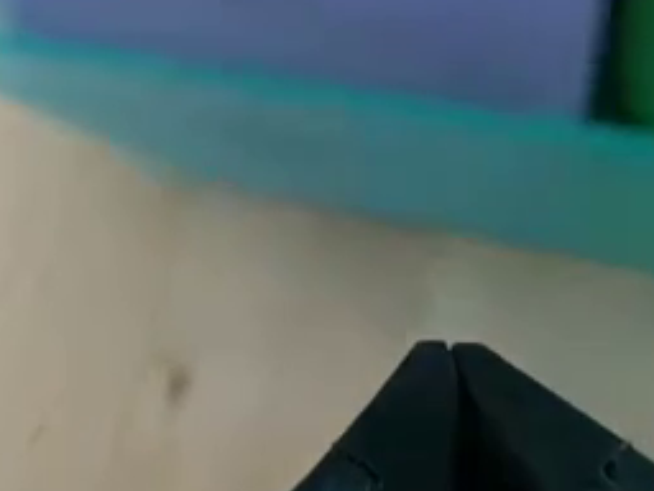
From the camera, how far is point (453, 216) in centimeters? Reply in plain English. It's roughly 13.4 centimetres from the lens.
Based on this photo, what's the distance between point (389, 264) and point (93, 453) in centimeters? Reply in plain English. 6.2 centimetres or so.
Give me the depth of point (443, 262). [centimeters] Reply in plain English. 14.3 centimetres.
